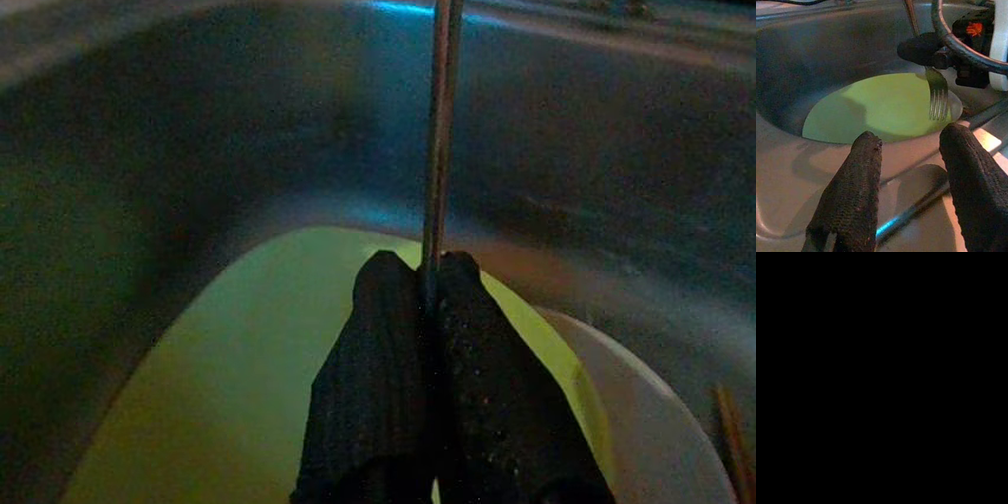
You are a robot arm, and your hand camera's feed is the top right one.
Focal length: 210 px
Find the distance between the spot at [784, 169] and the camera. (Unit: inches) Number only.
4.6
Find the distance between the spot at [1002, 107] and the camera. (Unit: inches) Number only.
6.0
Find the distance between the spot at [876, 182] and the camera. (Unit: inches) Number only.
3.0
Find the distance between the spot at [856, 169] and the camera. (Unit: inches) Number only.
2.9
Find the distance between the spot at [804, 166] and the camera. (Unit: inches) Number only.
4.6
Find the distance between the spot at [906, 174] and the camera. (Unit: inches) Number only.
4.2
